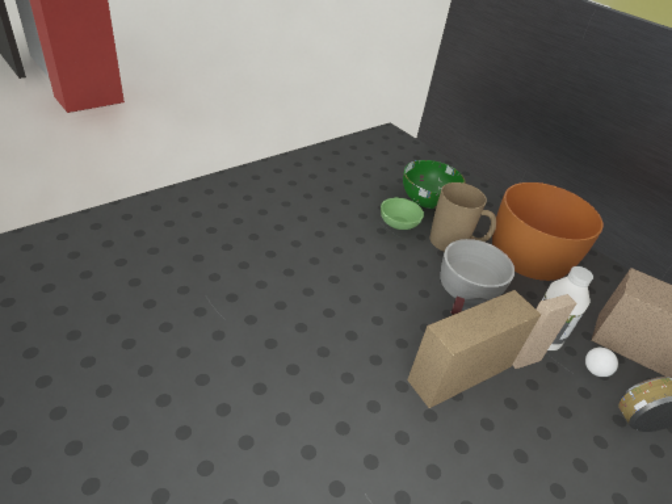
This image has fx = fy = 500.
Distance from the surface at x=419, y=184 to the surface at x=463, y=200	0.155 m
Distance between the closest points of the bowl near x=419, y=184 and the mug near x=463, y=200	0.028 m
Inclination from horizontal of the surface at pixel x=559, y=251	88 degrees
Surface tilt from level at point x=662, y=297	0 degrees
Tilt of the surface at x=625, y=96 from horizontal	90 degrees
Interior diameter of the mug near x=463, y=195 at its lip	0.077 m
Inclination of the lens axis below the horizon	40 degrees
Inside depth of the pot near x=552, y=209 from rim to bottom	0.096 m
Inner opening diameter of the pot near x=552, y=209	0.167 m
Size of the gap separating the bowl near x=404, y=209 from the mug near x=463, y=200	0.021 m
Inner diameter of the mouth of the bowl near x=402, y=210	0.077 m
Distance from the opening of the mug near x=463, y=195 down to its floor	0.105 m
